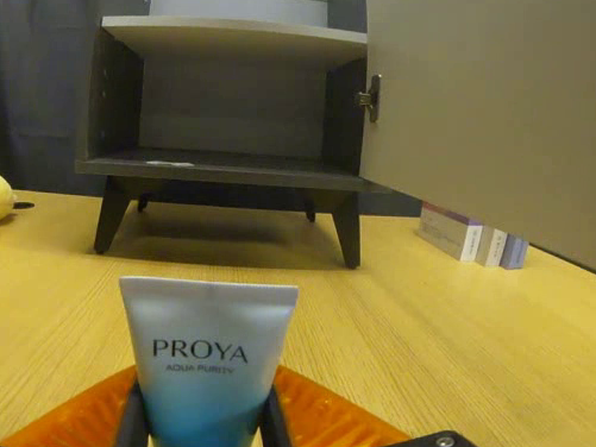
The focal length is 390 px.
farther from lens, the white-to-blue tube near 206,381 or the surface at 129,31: the surface at 129,31
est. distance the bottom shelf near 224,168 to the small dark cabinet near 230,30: 19 centimeters
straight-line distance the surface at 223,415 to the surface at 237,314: 4 centimeters
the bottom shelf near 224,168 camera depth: 43 centimeters
